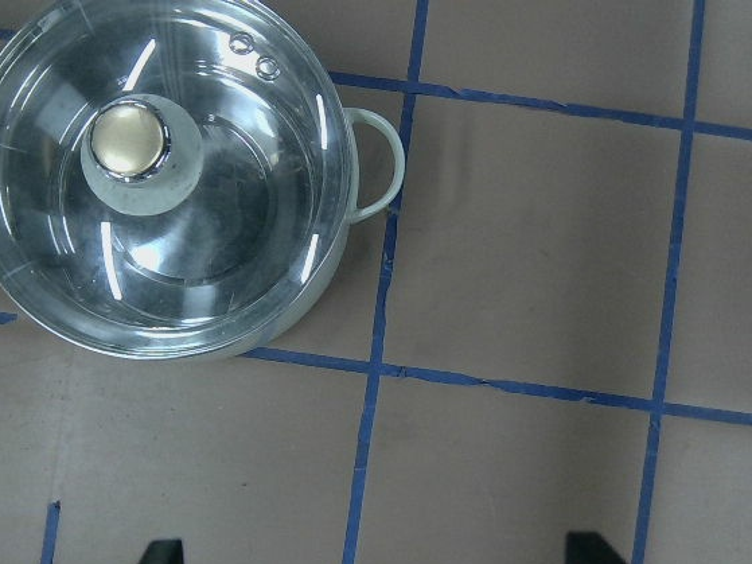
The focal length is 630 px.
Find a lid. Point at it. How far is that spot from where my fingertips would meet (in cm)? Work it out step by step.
Where the fingertips would meet: pixel (370, 548), depth ≈ 16.0 cm
Lid: pixel (228, 202), depth ≈ 48.2 cm
Forward = object depth - fingertip depth = 48.2 - 16.0 = 32.2 cm
Right of the fingertips ≈ -8.6 cm
Down from the fingertips ≈ -15.0 cm
Straight-line distance = √(forward² + right² + down²) = √(32.2² + (-8.6)² + (-15.0)²) = 36.5 cm
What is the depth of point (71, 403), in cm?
52.1
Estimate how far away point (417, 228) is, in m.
0.524
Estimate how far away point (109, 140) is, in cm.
32.8
